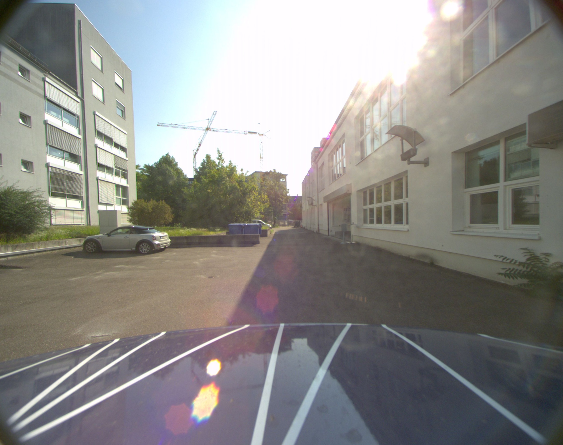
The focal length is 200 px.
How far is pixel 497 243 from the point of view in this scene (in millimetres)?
4090

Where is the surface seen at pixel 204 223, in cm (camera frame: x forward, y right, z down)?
(2035, -799, -11)

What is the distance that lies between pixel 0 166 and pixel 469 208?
2276cm

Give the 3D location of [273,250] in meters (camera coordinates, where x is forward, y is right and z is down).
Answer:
(10.62, -0.49, 1.38)

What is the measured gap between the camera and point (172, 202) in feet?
110

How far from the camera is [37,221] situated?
880 cm

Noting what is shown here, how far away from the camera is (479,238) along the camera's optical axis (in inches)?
190

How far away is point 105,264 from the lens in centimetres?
795

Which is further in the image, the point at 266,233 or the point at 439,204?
the point at 266,233

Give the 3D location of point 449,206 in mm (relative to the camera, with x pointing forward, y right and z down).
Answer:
(5224, 4423, -490)

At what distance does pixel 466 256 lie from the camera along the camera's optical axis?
480 cm

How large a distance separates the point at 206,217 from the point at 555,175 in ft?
66.7

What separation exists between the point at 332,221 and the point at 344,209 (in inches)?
62.2

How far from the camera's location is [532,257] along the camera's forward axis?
3.55 metres

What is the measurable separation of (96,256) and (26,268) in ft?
7.80

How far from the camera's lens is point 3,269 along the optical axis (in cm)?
692

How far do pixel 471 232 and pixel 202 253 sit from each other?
10463 millimetres

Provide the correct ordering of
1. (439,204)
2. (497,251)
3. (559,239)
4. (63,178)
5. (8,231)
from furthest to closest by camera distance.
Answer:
(63,178), (8,231), (439,204), (497,251), (559,239)

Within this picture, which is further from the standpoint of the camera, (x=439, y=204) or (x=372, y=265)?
(x=372, y=265)

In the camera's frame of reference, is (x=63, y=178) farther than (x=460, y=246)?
Yes

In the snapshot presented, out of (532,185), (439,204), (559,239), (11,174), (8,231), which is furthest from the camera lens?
(11,174)

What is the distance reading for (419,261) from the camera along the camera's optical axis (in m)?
6.55

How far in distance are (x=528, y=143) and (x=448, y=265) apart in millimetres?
3228
